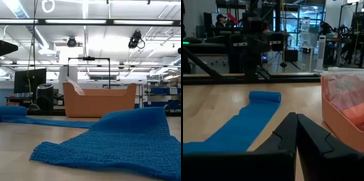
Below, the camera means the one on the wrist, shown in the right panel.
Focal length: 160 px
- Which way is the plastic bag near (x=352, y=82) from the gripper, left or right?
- Right.
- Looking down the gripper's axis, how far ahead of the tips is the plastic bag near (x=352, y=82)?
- 0.314 m.
